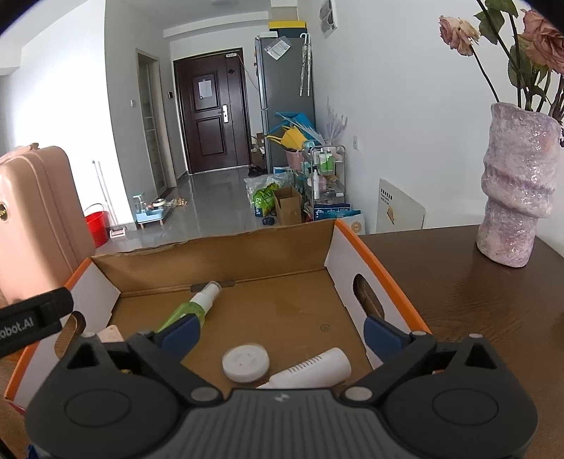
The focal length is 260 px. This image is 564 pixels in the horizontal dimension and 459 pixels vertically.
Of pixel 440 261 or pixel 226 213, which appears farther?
pixel 226 213

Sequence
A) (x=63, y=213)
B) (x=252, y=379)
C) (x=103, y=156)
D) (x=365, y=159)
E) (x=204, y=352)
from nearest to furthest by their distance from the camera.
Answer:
(x=252, y=379)
(x=204, y=352)
(x=63, y=213)
(x=365, y=159)
(x=103, y=156)

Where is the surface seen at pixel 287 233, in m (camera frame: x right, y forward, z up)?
(0.005, 0.307, 0.025)

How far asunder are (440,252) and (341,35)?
5.726ft

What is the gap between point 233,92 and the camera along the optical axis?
3689 millimetres

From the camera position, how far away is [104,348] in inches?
2.64

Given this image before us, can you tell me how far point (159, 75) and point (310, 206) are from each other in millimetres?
3132

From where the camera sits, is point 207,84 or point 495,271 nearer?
point 495,271

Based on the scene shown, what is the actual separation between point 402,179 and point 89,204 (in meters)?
2.883

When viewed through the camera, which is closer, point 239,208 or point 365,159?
point 365,159

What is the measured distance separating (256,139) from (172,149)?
132.8cm

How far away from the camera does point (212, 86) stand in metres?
3.586

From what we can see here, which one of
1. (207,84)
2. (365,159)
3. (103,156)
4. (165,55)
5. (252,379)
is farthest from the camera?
(207,84)

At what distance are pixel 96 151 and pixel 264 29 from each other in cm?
323.8

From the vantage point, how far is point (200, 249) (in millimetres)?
299

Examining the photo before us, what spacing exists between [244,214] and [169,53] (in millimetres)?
3326

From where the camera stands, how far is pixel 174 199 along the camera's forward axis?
301.4 cm

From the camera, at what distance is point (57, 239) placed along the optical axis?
270mm

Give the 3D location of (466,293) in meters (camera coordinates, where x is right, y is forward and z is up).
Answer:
(0.233, 0.271, -0.049)

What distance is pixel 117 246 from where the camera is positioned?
223.3 centimetres

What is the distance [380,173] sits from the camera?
4.089 ft

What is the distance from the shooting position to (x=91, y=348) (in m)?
0.066

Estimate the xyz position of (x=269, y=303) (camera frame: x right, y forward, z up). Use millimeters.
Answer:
(-16, 293, -55)
